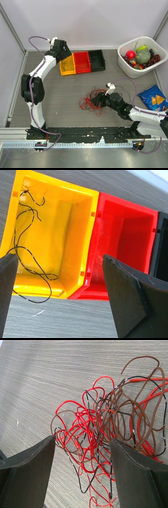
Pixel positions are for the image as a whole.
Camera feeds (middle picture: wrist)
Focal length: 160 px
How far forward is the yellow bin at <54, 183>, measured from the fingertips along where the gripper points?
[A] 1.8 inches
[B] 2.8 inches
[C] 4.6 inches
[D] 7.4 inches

[C]

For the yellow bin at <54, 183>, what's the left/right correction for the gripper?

Left 0.3 inches.

